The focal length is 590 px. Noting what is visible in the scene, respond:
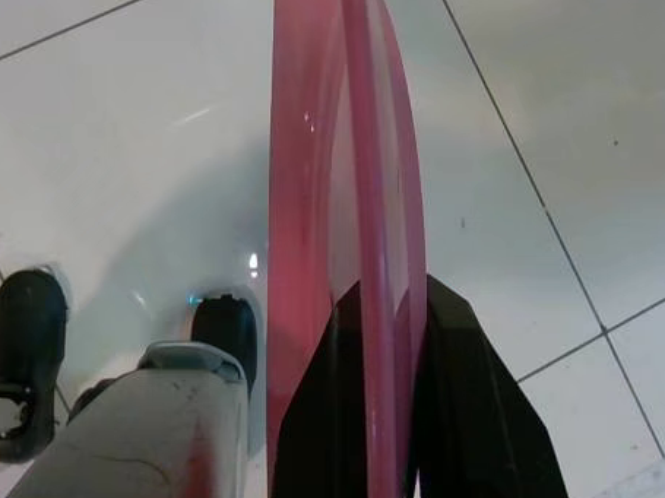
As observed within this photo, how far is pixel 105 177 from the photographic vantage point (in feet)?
2.033

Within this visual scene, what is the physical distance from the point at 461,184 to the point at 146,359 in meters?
0.434

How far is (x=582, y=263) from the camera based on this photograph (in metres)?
0.678

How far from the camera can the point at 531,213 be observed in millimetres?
674

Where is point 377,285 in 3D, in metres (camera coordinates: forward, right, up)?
(0.065, 0.005, -0.004)

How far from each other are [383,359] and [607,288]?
689 mm

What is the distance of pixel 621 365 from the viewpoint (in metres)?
0.692

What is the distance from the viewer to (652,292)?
68.2 cm

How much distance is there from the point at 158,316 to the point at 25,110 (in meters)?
0.261

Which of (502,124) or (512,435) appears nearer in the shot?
(512,435)

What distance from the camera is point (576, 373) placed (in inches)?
27.07

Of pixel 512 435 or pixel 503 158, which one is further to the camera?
pixel 503 158

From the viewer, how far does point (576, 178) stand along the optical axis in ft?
2.216

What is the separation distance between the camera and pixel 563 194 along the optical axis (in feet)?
2.211

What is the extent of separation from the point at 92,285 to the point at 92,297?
1.3cm

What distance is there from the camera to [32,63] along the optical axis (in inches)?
23.90

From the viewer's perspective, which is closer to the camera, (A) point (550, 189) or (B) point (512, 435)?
(B) point (512, 435)

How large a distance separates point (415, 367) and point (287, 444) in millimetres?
21

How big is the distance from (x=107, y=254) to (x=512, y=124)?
473 mm

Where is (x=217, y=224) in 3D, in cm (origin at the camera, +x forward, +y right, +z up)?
(63.3, -12.5, 2.7)

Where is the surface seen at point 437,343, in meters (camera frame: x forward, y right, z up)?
(0.081, 0.014, -0.013)
